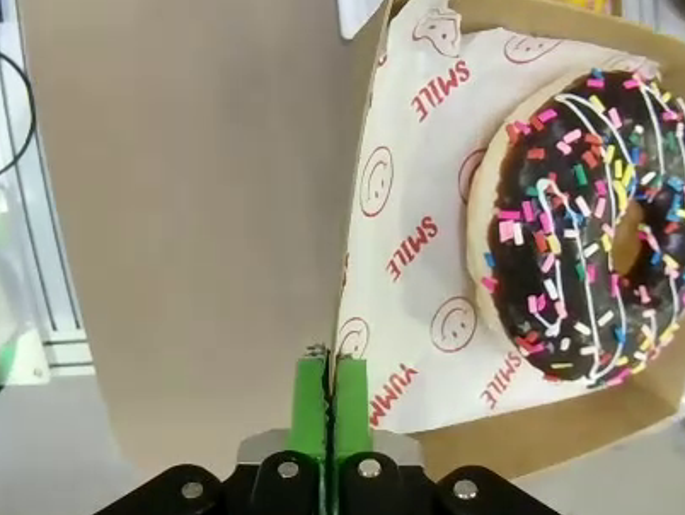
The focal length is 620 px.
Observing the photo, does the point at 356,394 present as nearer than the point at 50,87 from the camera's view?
Yes

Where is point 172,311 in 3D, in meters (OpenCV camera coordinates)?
(-0.141, 0.046, 0.502)

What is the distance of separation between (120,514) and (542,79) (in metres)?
0.180

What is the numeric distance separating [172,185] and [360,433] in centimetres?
38.2

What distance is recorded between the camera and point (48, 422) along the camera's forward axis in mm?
1538

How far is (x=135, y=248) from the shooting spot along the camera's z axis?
48.0 centimetres

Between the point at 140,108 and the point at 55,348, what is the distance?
1.173 feet

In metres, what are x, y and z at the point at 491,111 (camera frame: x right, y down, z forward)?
(0.048, -0.046, 0.189)

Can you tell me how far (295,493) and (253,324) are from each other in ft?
1.378

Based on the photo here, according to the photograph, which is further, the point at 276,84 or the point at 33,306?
the point at 33,306

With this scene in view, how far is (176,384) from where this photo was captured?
1.730ft

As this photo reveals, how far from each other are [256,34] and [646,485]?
6.132 ft

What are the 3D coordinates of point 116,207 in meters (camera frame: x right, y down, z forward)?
(-0.179, -0.039, 0.467)

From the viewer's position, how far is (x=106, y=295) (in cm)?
49.2

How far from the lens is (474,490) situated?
0.098m

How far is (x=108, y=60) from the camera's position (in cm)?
42.6

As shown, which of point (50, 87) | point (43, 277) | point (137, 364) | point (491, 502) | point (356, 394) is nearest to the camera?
point (491, 502)

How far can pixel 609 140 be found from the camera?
0.611 feet

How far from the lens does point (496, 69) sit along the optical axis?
0.187m

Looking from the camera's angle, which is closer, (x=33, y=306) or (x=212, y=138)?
(x=212, y=138)

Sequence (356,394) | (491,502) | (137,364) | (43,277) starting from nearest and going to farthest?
(491,502) → (356,394) → (137,364) → (43,277)

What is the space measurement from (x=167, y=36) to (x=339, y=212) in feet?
0.622

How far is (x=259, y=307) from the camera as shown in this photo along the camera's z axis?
50.8 cm
